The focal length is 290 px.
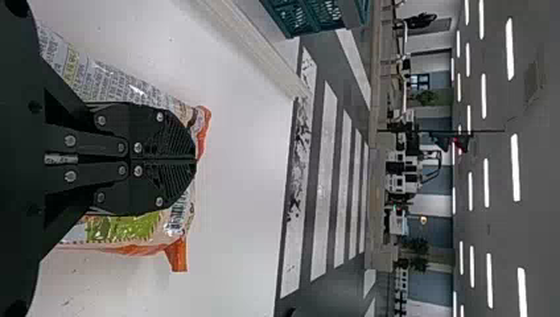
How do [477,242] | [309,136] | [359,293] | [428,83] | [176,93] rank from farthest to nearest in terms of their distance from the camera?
[428,83]
[477,242]
[359,293]
[309,136]
[176,93]

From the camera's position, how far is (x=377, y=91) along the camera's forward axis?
6642 millimetres

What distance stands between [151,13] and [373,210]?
6796mm

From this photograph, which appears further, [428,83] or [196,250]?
[428,83]

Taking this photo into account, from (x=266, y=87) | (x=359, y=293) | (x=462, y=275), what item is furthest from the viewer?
(x=462, y=275)

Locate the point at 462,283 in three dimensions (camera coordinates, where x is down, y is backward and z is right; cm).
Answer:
(462.5, -1041.4, 653.4)

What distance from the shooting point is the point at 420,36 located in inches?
556.65

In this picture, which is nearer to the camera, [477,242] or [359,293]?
[359,293]

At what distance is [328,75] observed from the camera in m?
3.474

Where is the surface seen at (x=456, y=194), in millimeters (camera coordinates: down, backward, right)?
(1661, -12583, 7583)

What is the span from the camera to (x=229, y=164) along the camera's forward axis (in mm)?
433

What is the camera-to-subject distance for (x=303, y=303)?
2808 millimetres

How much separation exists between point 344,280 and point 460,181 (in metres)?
9.490

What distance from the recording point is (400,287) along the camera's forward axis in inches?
533.20

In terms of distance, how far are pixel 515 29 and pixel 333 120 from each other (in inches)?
182.23

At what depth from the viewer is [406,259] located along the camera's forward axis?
1376.5cm

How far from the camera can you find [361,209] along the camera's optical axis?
18.524ft

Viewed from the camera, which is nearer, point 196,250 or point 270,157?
point 196,250

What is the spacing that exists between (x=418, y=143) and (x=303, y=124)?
27.001 feet

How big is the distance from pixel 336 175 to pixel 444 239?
40.939 feet

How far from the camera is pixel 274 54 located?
1.523ft

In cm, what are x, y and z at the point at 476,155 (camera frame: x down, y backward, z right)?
(-6.2, -865.9, 582.7)

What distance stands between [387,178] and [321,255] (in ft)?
20.224
